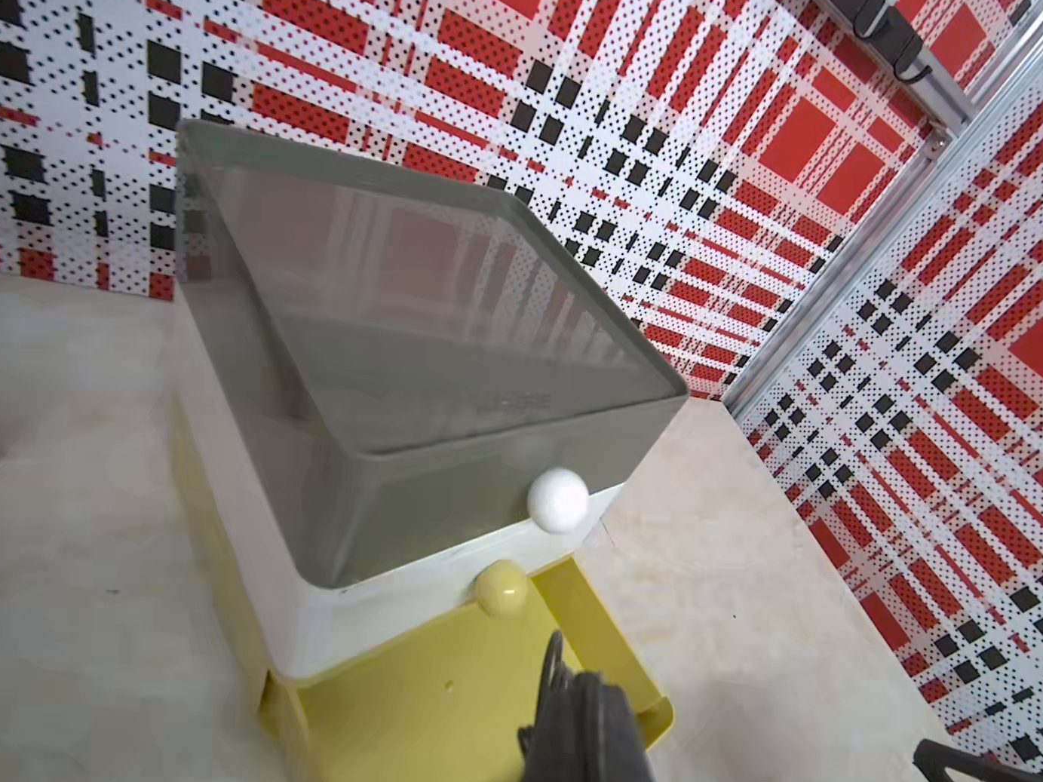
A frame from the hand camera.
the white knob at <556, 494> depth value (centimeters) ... 22
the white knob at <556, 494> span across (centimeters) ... 3
